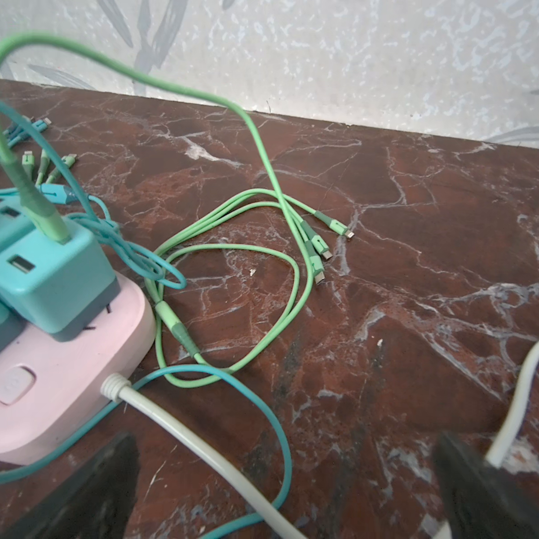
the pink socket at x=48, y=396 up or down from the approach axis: Down
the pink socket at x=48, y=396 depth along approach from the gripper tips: 43 millimetres
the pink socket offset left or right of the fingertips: Left 109 millimetres
